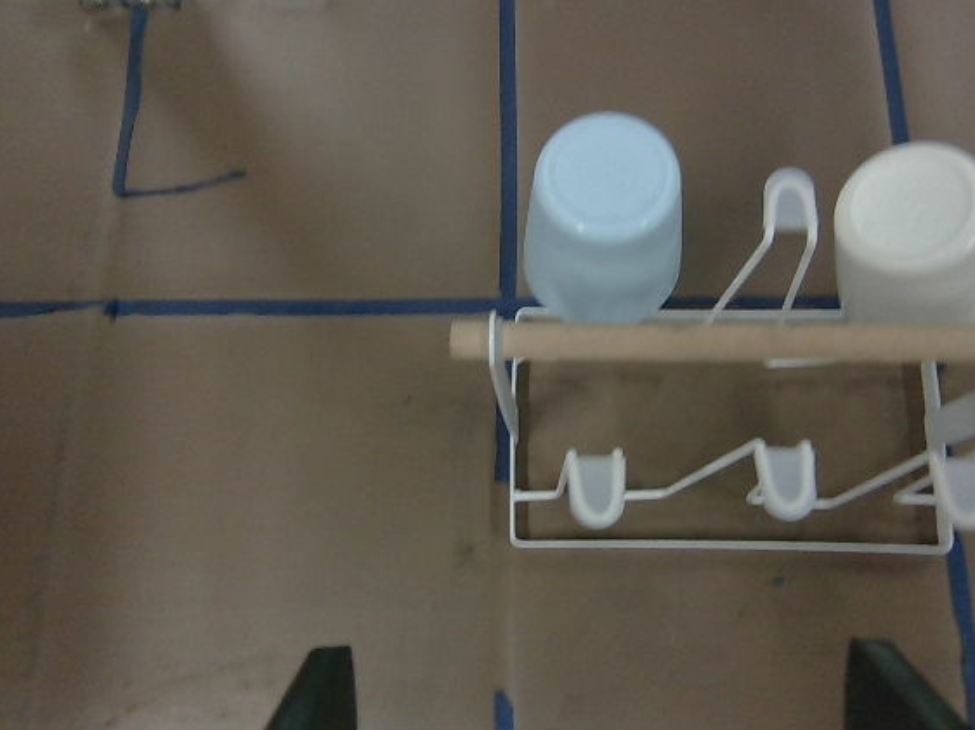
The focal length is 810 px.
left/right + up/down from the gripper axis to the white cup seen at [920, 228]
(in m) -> You'd move 0.136 m to the right and 0.096 m up.
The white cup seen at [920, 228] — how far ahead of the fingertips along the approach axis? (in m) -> 0.163 m or so.
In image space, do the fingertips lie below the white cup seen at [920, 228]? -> Yes.
